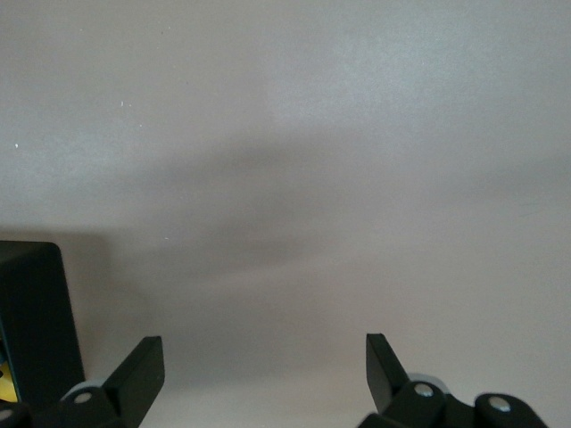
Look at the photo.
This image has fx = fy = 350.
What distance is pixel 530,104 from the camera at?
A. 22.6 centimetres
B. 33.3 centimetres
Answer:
B
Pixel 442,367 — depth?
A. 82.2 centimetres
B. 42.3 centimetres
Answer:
B
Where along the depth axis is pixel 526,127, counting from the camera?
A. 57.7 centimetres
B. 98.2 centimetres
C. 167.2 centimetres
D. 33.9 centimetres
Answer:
D
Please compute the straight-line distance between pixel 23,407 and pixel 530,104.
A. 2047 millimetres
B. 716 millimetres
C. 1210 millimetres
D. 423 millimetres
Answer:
D
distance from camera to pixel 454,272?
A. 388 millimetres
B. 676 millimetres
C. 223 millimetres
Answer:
A
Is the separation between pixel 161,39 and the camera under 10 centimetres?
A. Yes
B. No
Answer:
B
